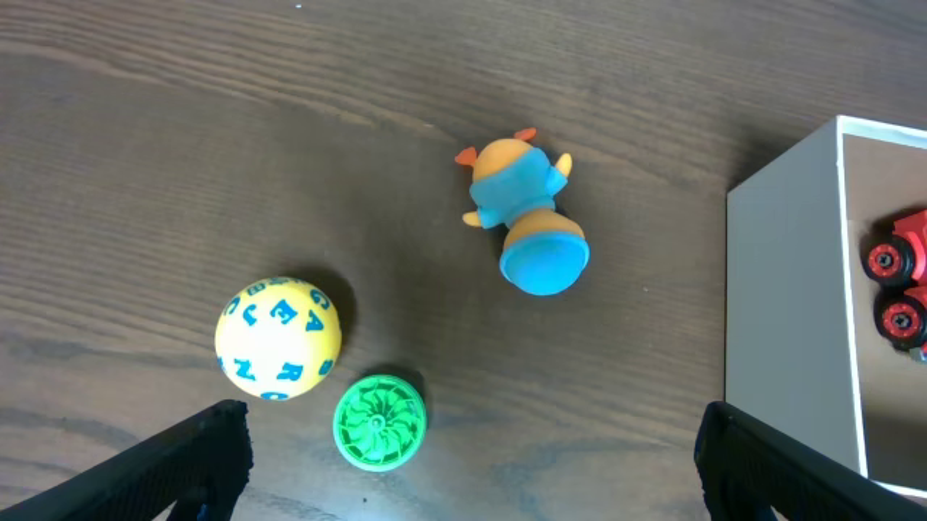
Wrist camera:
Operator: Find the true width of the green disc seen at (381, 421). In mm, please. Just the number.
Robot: 51
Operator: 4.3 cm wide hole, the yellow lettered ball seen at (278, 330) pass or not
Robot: No.
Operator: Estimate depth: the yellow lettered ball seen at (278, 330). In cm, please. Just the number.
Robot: 23.5
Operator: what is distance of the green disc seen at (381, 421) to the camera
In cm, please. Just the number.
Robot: 25.8
